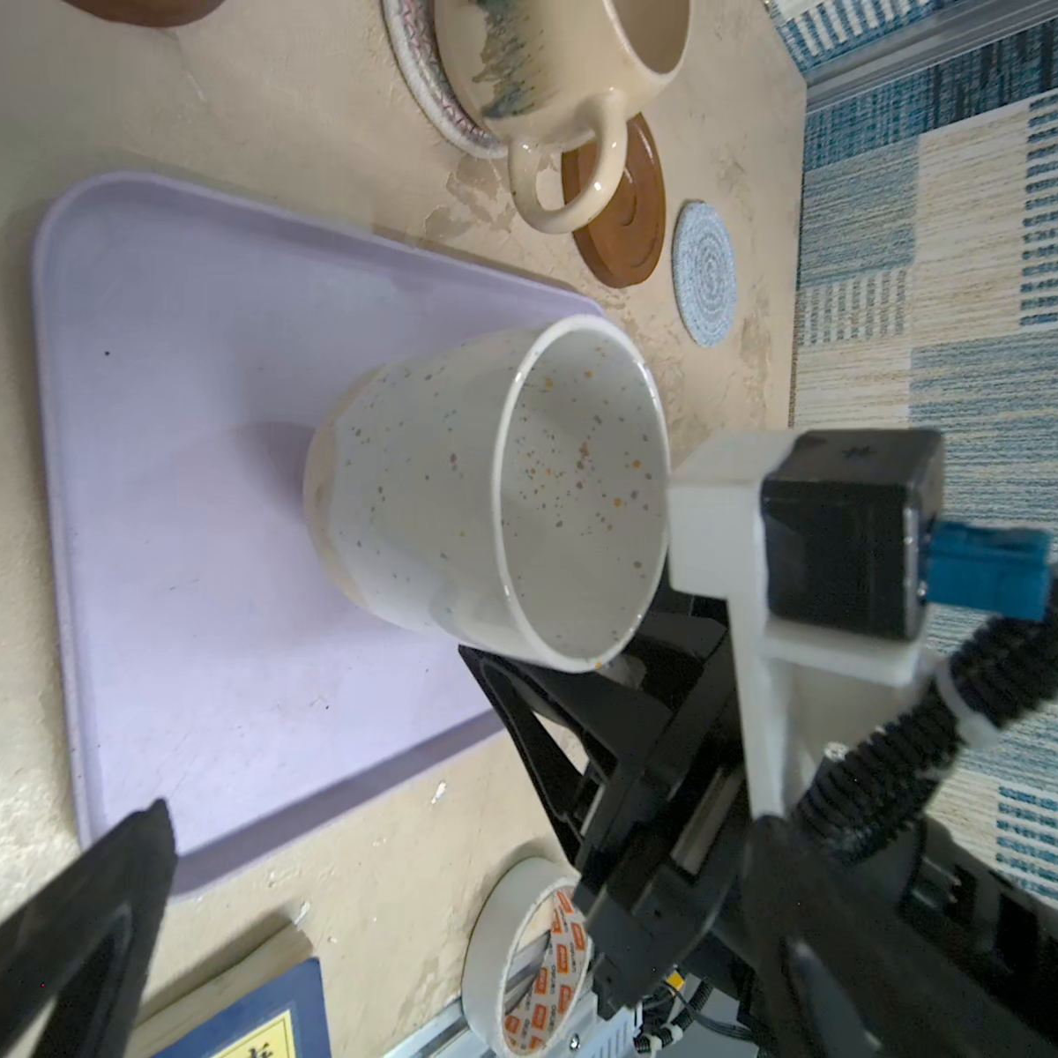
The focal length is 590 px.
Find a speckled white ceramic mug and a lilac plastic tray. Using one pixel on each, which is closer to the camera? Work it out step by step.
Speckled white ceramic mug: at (468, 495), depth: about 14.1 cm
Lilac plastic tray: at (192, 642), depth: about 20.8 cm
Compare the depths: 14.1 < 20.8
Closer: speckled white ceramic mug
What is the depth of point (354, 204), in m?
0.25
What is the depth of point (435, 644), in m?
0.29
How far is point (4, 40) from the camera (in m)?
0.17
